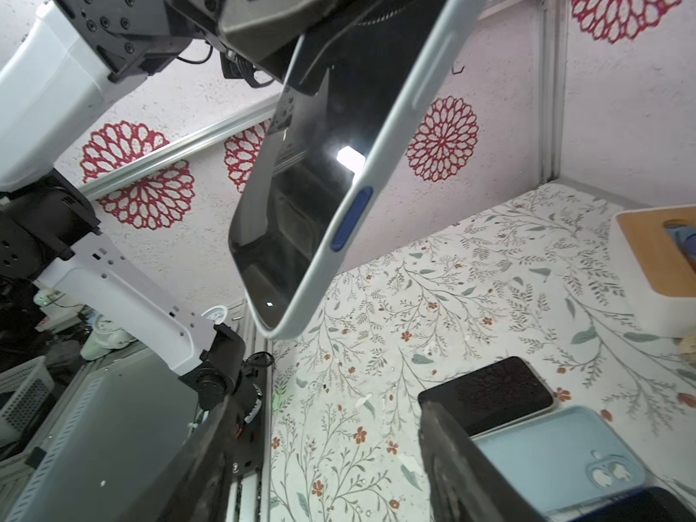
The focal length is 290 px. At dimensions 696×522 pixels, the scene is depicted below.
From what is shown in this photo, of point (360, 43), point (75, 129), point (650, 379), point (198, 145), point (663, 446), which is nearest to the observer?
point (360, 43)

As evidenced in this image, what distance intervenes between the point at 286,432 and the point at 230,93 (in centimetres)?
56.4

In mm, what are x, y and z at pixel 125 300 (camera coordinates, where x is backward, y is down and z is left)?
(-319, 43, 256)

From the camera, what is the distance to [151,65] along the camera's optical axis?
0.698ft

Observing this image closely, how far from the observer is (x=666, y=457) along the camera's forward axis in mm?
300

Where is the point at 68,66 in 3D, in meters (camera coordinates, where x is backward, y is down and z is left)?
(-0.200, -0.135, 0.208)

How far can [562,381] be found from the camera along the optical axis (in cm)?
37.8

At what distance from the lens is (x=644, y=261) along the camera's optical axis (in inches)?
15.65

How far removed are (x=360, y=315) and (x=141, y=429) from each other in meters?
0.466

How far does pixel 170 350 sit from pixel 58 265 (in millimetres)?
147

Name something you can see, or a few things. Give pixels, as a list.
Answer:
- wooden-lidded tissue box (679, 266)

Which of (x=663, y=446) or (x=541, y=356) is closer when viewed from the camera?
(x=663, y=446)

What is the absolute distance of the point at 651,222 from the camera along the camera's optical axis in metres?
0.441

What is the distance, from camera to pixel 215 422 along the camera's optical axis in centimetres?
8.2

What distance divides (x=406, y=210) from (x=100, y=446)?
31.27 inches

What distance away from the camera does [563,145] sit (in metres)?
0.698

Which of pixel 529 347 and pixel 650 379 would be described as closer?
pixel 650 379

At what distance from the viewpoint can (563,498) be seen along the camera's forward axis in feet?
0.979
